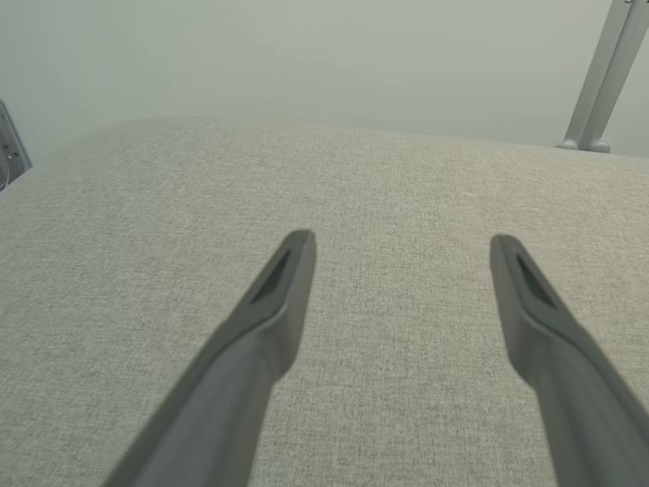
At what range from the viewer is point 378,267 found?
253 millimetres

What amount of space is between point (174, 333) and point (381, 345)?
10.2 centimetres

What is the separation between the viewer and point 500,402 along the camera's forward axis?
0.631 ft

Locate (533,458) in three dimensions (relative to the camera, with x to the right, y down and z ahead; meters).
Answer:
(0.086, 0.090, 0.175)

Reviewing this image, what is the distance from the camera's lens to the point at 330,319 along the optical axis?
229mm

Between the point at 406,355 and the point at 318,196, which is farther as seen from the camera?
the point at 318,196

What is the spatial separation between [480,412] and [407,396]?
0.033 meters

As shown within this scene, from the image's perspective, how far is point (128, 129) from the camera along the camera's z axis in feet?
1.318

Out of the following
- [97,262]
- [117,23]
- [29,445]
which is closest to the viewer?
[29,445]

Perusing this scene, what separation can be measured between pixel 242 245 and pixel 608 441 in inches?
9.18

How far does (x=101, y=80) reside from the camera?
61.8cm

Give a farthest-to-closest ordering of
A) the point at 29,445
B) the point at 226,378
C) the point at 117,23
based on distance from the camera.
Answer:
the point at 117,23 → the point at 29,445 → the point at 226,378

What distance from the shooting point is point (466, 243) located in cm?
26.6

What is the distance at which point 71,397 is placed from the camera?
0.207 meters

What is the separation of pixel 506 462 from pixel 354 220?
0.530 feet

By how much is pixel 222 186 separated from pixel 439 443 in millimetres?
219

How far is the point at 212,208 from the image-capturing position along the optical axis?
0.302m

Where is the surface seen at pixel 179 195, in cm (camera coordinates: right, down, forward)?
(-9.8, -3.3, 31.5)

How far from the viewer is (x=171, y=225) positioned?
292 mm

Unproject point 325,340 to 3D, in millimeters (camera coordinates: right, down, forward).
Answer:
(1, 48, 220)

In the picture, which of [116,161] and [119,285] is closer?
[119,285]

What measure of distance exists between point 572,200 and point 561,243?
52mm

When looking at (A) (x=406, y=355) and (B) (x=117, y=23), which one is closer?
(A) (x=406, y=355)
